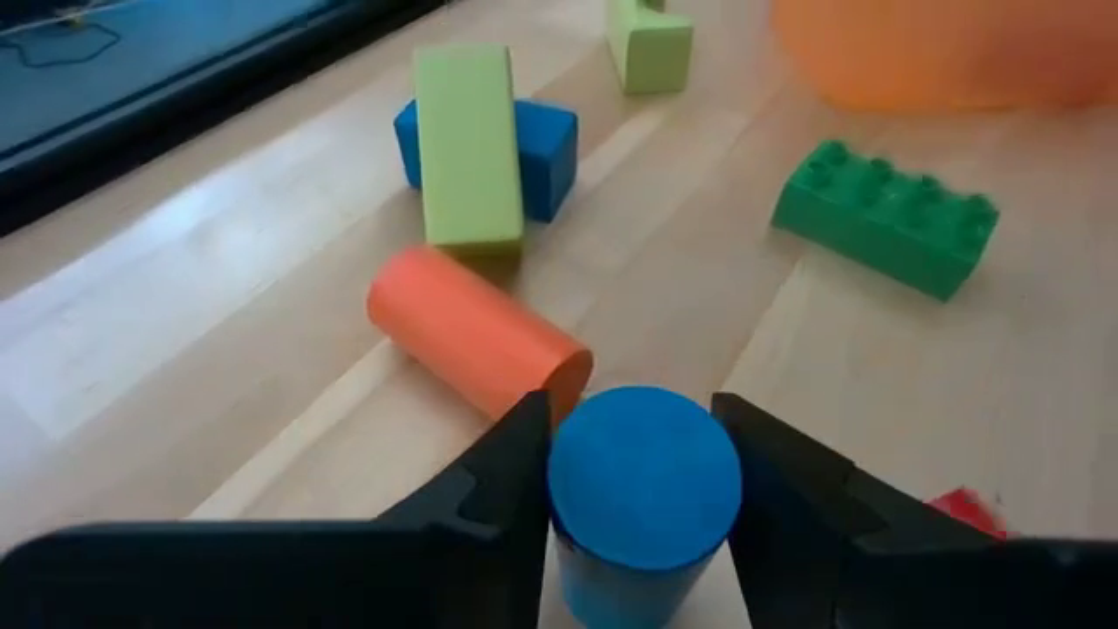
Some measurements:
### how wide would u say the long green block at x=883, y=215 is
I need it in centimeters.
about 3.6 cm

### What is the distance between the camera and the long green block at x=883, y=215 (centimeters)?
about 18.7 cm

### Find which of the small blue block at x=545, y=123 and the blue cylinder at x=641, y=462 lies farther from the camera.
the small blue block

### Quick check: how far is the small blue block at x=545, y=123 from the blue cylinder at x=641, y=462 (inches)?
about 5.8 in

